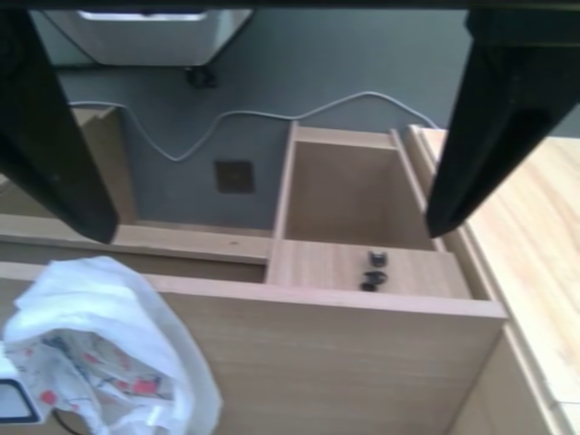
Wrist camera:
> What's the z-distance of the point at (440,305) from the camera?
0.488 metres
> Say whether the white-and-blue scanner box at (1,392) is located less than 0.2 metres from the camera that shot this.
no
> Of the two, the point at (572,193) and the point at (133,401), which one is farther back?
the point at (572,193)
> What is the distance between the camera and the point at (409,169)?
0.866 metres
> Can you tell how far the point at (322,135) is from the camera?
1.022 metres
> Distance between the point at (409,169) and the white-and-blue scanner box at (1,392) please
0.804 metres
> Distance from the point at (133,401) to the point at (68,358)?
0.120 metres
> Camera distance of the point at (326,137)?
1.024 metres
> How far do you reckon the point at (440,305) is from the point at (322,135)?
0.632 metres
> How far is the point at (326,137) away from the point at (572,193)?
0.563 metres
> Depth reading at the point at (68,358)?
0.561 metres
